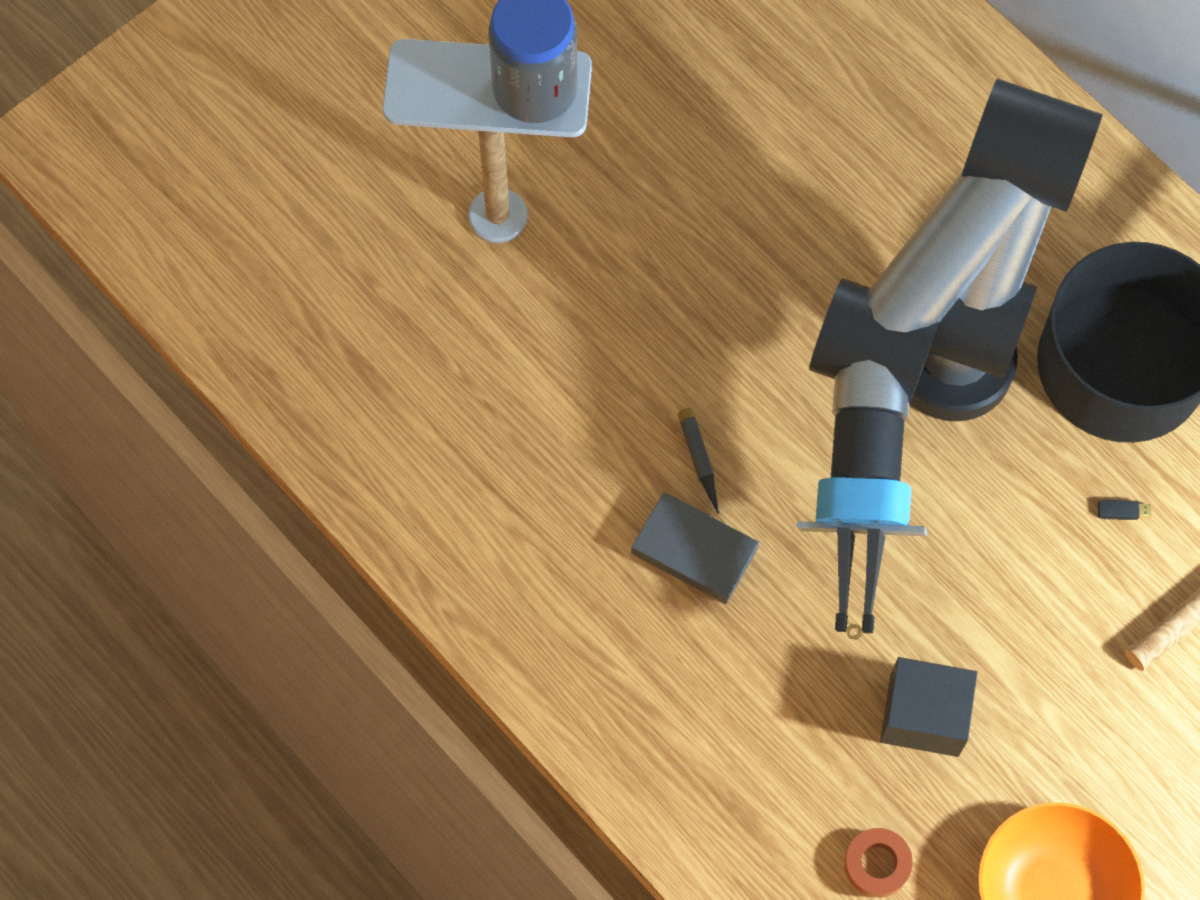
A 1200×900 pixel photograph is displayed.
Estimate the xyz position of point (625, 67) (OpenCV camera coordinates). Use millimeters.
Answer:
(26, -387, 2509)

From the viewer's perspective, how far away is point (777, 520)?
2341 millimetres

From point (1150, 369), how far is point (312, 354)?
0.809 metres

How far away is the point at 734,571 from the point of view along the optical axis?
230.1 centimetres

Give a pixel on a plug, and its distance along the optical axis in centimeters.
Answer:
[1123, 510], 233.5 centimeters

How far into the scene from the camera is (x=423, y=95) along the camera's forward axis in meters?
2.196

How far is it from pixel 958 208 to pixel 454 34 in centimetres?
61.5

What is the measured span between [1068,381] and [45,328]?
3.058 ft

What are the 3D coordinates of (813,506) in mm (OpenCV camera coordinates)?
(202, 53, 2346)

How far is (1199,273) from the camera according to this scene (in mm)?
2337

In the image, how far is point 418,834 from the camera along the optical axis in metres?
2.541

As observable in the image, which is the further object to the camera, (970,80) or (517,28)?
(970,80)

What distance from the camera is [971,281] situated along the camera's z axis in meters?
2.217

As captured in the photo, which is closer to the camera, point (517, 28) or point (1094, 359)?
point (517, 28)

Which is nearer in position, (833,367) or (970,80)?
(833,367)

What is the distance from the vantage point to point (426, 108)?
219.2 centimetres

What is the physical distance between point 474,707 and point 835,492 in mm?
1064

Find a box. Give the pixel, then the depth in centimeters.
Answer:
[695, 547], 230.9 centimeters

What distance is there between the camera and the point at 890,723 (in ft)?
7.243
